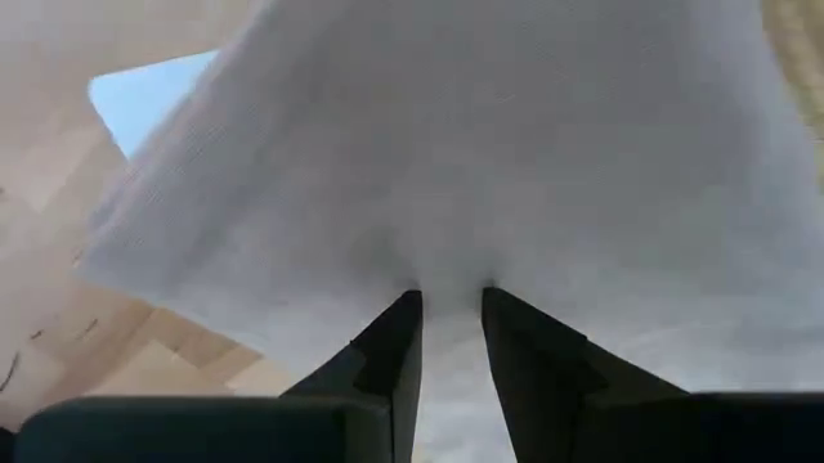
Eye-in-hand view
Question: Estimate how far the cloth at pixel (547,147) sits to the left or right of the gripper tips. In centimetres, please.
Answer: Right: 1.9 cm

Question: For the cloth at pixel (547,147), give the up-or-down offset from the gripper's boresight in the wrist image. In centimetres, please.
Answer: Up: 4.2 cm

